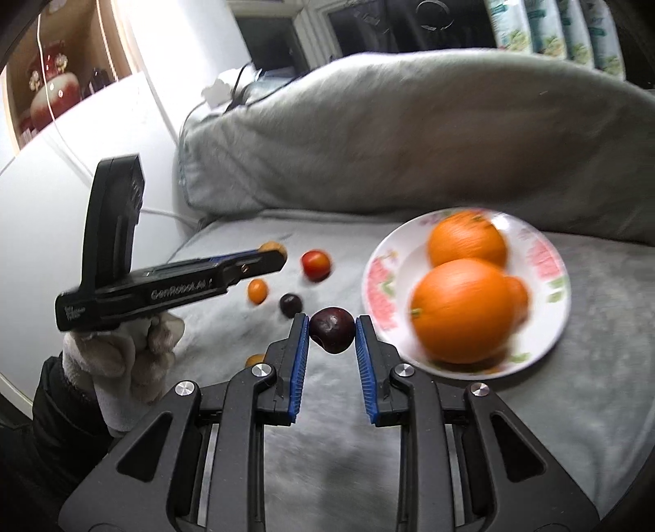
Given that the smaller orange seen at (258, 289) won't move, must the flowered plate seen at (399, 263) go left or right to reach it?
left
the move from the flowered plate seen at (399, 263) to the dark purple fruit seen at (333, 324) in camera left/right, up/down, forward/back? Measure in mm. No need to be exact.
left by 64 millimetres, then down by 28 millimetres, then back by 109 millimetres
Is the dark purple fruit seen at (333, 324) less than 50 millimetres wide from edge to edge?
yes
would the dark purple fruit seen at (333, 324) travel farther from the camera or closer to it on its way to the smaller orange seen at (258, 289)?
farther
